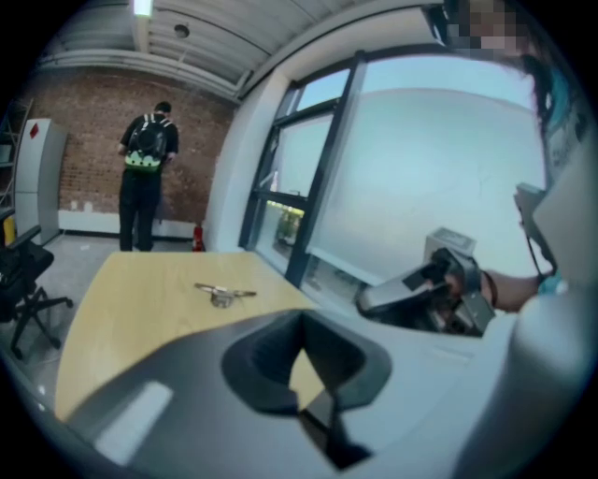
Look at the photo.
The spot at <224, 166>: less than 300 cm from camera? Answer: yes
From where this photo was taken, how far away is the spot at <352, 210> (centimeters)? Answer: ~83.7 cm
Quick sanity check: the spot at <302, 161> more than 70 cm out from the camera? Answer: yes
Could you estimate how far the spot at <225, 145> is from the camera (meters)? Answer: ~1.831 m
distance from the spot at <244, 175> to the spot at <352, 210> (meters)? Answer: ~1.244 m
